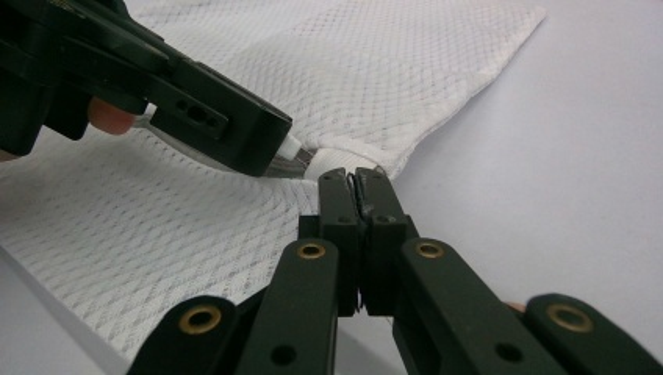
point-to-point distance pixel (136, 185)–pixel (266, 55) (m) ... 0.128
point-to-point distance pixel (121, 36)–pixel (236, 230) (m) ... 0.080
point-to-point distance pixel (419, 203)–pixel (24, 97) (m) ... 0.159
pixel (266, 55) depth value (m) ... 0.240
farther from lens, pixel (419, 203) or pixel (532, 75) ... pixel (532, 75)
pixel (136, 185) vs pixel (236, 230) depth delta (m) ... 0.027
